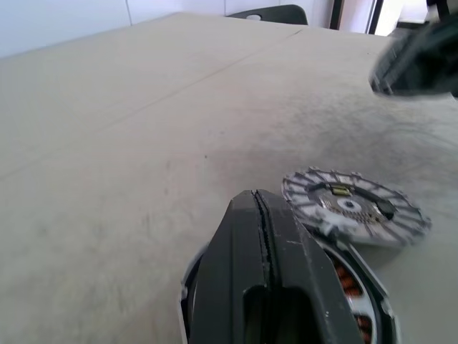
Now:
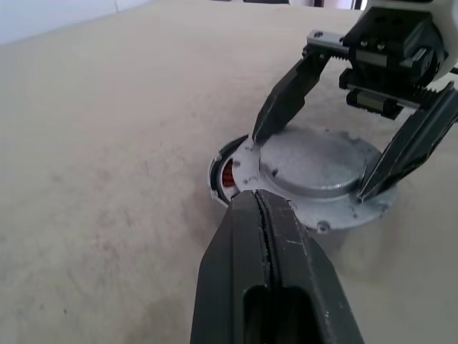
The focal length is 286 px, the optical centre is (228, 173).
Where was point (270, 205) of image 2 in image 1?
on the gripper
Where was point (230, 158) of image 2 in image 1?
hidden
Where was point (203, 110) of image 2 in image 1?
[215, 150]
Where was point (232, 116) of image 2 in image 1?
[247, 161]
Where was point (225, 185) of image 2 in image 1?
hidden
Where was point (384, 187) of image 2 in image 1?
moved
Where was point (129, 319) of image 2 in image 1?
out of view
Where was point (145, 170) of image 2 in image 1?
[146, 228]
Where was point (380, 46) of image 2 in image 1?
moved
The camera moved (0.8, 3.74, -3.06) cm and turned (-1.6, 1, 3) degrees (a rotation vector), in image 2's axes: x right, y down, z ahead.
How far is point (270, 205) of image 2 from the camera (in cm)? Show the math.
Match in image 1: it moves with the camera, so can't triangulate
Depth by eye ≈ 8.1 cm
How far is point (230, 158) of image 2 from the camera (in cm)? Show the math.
Match in image 1: hidden, so can't triangulate
Depth by eye ≈ 17.6 cm
